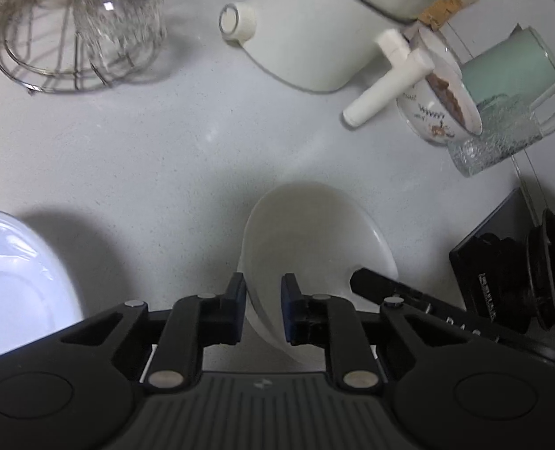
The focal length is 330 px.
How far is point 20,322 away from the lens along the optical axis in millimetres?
153

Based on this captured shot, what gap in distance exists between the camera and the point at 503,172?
0.610 metres

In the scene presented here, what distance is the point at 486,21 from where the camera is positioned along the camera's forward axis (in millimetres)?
615

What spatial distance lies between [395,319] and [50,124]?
9.88 inches

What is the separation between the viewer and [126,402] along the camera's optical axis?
0.168 ft

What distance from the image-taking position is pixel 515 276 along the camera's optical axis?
1.477 ft

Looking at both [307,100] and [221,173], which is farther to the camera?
[307,100]

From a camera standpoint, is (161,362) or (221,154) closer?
(161,362)

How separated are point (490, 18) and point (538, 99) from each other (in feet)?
1.180

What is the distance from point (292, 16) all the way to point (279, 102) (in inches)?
3.54

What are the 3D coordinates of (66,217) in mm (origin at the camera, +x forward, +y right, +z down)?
(189, -140, -4)

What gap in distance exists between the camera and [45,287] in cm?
16.7

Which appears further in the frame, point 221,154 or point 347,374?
point 221,154

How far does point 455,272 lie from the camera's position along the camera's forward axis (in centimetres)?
38.0

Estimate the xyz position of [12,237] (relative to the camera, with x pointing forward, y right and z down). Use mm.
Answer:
(139, -144, 9)

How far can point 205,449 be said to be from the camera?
44 mm

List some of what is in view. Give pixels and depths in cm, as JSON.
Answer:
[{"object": "green mug", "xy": [508, 68], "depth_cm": 42.8}, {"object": "white electric pot", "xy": [308, 16], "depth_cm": 24.7}, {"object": "plain white bowl", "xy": [308, 228], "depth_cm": 22.7}]

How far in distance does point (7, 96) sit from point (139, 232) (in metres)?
0.161
